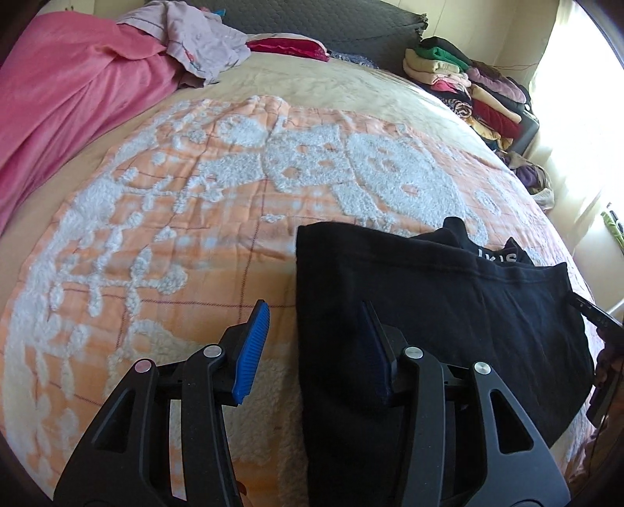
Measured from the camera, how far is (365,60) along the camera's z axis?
49.19 inches

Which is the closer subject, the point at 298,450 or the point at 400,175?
the point at 298,450

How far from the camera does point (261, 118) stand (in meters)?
0.297

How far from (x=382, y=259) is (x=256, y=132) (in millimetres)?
235

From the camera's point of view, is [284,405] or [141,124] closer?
[284,405]

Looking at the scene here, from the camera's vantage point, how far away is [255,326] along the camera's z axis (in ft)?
0.314

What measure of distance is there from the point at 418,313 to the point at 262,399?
10.5 centimetres

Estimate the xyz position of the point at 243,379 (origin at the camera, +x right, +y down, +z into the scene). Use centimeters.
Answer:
(-2.3, 4.3, 6.9)

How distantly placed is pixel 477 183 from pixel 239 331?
0.477m

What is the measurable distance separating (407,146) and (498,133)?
1532 millimetres

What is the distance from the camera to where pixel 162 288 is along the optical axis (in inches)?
5.23

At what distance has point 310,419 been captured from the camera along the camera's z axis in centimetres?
10.0

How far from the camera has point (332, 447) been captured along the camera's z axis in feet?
0.292

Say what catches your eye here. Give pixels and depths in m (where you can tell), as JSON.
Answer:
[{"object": "crumpled lilac garment", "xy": [194, 42]}, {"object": "pink blanket", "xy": [59, 109]}, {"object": "black garment", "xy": [449, 304], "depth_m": 0.143}]

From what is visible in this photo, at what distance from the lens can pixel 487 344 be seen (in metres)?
0.132

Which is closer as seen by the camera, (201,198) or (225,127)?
(201,198)

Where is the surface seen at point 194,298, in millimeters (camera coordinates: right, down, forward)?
(-73, 31, 135)

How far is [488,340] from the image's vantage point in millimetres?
134
